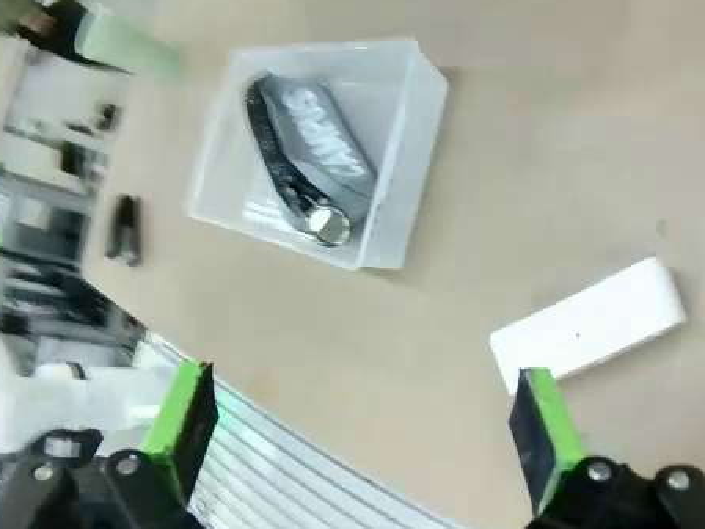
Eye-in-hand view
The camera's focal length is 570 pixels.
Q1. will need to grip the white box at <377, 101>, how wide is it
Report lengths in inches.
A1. 8.3 inches

